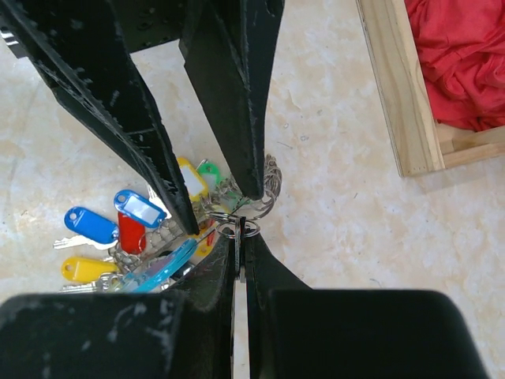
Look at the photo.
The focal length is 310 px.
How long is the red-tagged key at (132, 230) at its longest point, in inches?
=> 1.3
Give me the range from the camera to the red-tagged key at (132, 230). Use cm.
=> 28.4
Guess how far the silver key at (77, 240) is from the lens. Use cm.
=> 27.2
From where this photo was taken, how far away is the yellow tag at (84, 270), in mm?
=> 268
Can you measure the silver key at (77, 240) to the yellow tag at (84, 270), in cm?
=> 2.7
